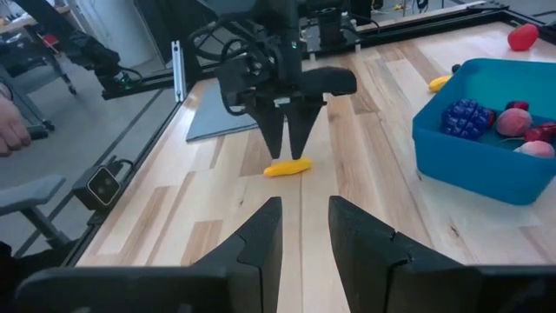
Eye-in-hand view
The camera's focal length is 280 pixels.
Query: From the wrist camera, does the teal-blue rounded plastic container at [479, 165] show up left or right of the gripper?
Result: right
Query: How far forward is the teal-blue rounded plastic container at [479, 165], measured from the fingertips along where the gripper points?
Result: 5.9 inches
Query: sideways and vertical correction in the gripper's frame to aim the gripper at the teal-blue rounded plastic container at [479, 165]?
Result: 7.1 inches to the right / 1.8 inches down
